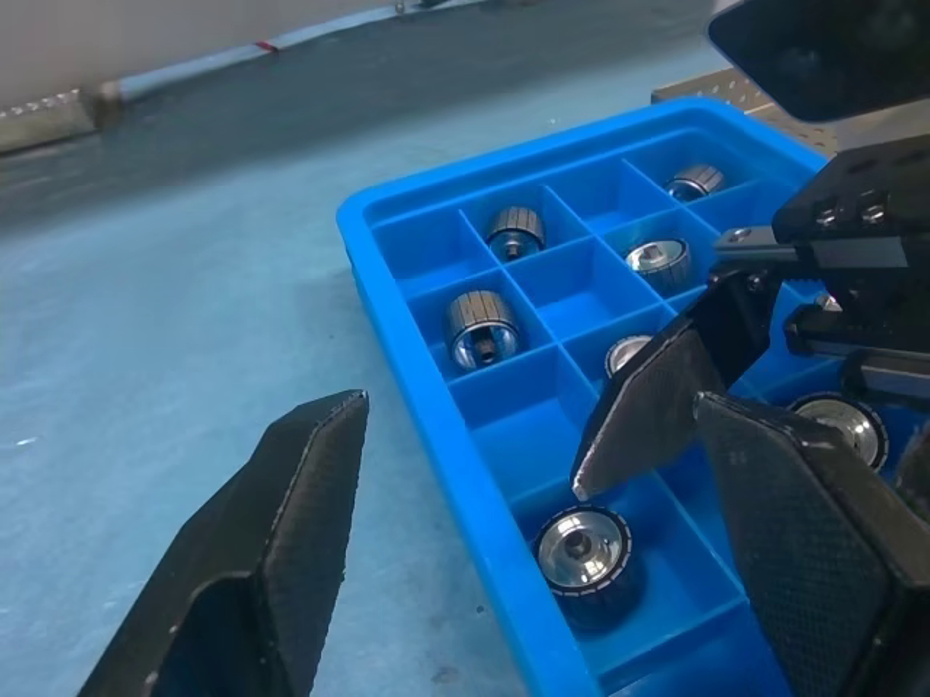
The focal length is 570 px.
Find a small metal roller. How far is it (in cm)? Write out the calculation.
Position in the image: (483, 333)
Edges: (447, 339), (513, 317)
Size in pixels = sqrt((513 - 447)**2 + (339 - 317)**2) = 70 px
Physical size ~ 3.2 cm
Distance = focal length * physical size / size in pixels = 570 * 3.2 / 70 = 26.1 cm
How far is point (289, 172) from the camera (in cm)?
44.7
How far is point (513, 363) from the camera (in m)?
0.237
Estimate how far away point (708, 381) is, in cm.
16.6
